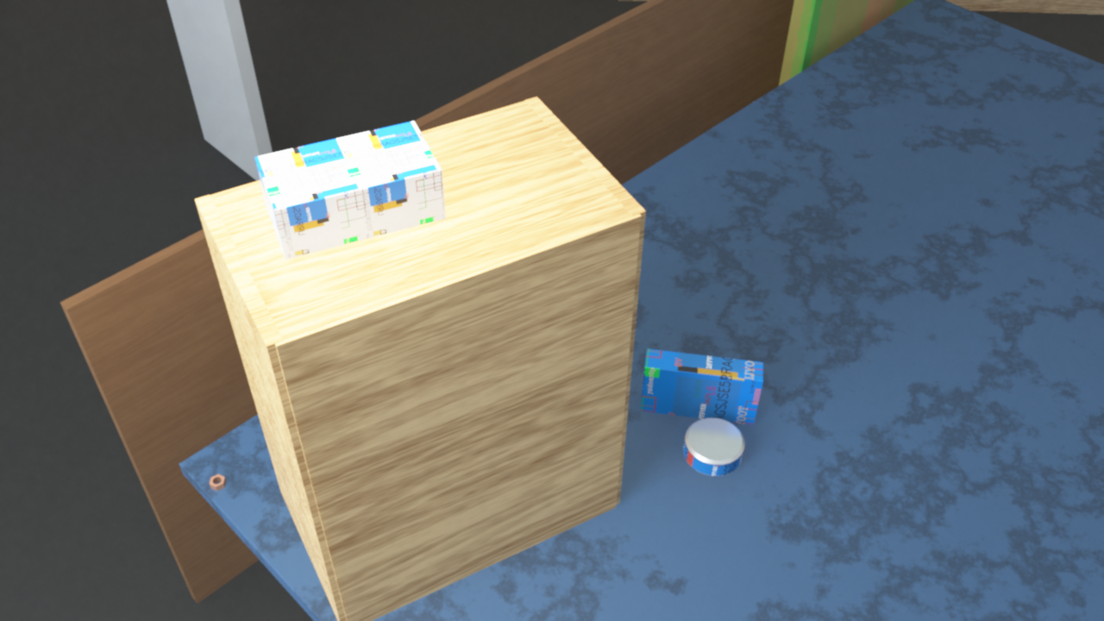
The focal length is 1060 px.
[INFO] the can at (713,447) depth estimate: 1.50 m
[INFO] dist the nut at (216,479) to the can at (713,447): 0.70 m
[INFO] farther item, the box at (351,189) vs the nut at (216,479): the nut
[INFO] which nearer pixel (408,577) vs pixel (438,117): pixel (408,577)
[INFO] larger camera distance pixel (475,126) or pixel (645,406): pixel (645,406)
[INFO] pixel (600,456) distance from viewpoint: 1.37 m
